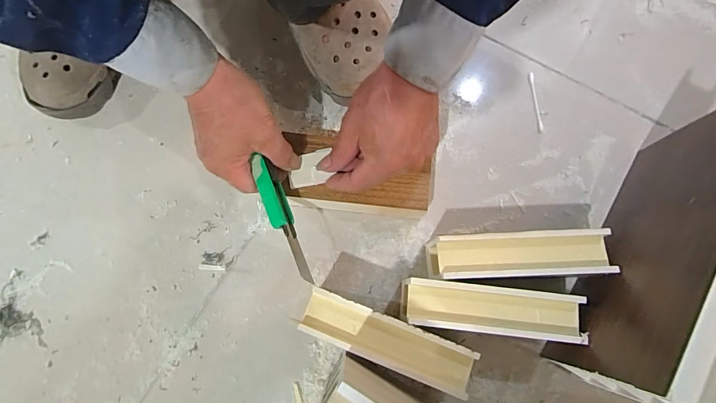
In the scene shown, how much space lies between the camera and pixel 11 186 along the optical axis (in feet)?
1.42

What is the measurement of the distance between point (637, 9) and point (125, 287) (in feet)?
2.29

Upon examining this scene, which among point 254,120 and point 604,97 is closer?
point 254,120

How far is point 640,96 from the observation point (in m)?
0.47

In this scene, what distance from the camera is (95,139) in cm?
44.9

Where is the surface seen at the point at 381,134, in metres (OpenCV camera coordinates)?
(0.019, -0.056, 0.324)

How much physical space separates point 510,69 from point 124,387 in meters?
0.56

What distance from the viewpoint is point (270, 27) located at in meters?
0.49

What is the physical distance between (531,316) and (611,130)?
0.839 ft

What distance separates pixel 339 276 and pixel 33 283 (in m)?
0.33

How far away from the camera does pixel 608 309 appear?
350 mm

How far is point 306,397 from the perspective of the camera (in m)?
0.39

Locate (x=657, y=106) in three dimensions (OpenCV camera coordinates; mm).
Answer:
(356, -113, 473)

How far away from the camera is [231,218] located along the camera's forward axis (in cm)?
43.4

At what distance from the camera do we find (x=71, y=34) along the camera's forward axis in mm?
245

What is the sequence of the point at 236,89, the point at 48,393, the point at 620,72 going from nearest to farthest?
1. the point at 236,89
2. the point at 48,393
3. the point at 620,72

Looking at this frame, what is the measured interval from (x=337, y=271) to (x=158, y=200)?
22.1cm

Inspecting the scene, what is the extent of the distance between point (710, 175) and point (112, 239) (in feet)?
1.88

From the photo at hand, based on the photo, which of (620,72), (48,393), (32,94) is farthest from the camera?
(620,72)

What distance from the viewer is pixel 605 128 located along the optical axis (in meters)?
0.46

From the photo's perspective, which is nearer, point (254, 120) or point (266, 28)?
point (254, 120)

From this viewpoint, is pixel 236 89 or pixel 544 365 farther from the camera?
pixel 544 365

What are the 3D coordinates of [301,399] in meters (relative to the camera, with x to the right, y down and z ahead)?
(-0.057, 0.200, 0.387)
